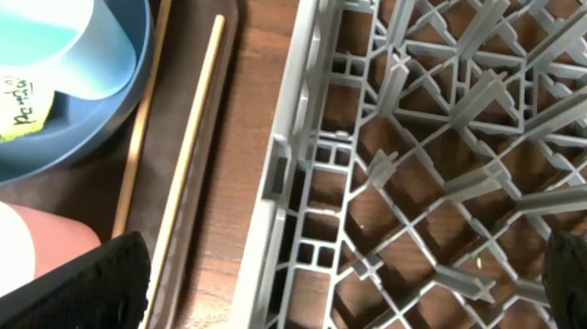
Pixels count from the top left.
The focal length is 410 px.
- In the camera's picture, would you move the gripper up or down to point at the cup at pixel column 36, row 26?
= up
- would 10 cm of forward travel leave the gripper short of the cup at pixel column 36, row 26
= yep
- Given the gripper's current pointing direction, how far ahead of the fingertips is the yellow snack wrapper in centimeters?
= 19.7
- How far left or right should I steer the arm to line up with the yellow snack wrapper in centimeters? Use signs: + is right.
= -23.3
